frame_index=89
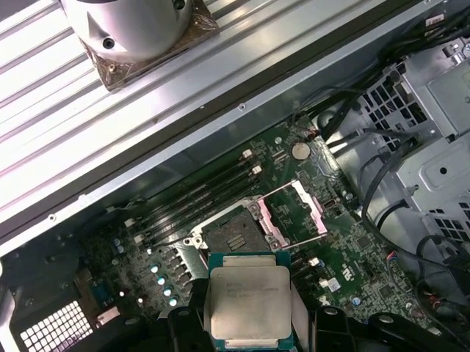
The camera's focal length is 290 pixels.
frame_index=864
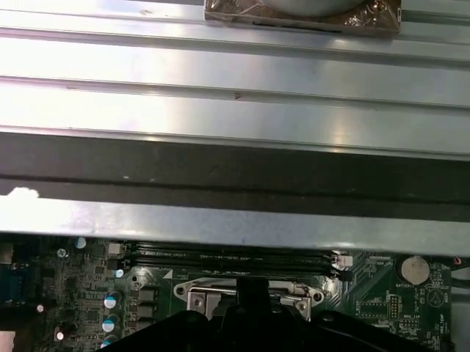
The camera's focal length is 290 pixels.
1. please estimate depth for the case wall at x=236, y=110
approximately 9.3 inches
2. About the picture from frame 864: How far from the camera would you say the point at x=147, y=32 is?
approximately 9.2 inches
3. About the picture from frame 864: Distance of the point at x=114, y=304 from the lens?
approximately 7.4 inches
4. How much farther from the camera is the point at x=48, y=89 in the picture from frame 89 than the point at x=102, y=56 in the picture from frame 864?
5.3 inches
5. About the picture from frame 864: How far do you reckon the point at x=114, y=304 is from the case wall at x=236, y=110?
approximately 6.5 inches
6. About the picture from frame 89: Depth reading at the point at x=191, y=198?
approximately 12.9 inches
